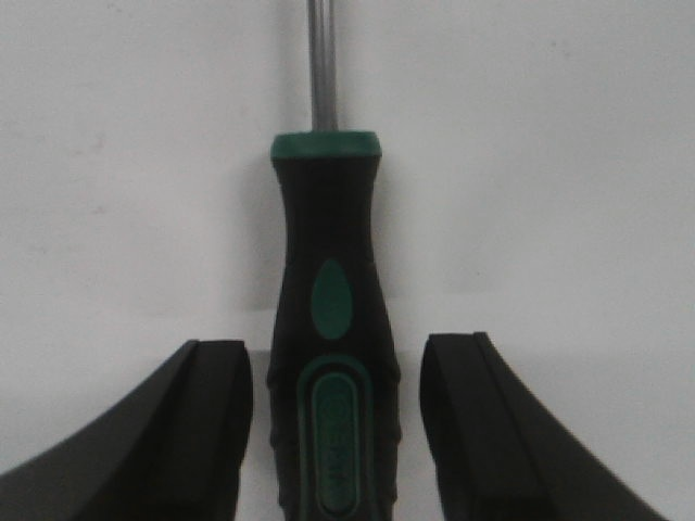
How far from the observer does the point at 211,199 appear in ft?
0.418

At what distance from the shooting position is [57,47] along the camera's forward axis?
0.399 ft

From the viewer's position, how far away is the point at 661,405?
139 mm

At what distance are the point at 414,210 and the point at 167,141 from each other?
0.061m

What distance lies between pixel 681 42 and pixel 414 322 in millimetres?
93

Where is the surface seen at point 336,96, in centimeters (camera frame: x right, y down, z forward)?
(0.0, -3.3, 12.4)

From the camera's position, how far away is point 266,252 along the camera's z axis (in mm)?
130

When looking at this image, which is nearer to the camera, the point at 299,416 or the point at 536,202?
the point at 299,416

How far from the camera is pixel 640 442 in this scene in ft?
0.456

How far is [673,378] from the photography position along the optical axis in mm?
138

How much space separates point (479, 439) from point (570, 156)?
0.081 metres

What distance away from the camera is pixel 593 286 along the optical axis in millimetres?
135

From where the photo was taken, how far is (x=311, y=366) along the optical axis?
10.8 centimetres

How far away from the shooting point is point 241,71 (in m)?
0.124

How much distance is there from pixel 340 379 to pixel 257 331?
0.102 feet

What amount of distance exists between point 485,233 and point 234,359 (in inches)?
2.66

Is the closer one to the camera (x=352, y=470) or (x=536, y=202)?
(x=352, y=470)

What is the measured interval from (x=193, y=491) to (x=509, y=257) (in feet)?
0.298

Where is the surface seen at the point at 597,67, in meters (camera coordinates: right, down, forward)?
(0.062, -0.041, 0.129)

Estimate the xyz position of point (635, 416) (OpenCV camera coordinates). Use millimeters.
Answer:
(77, 46, 138)
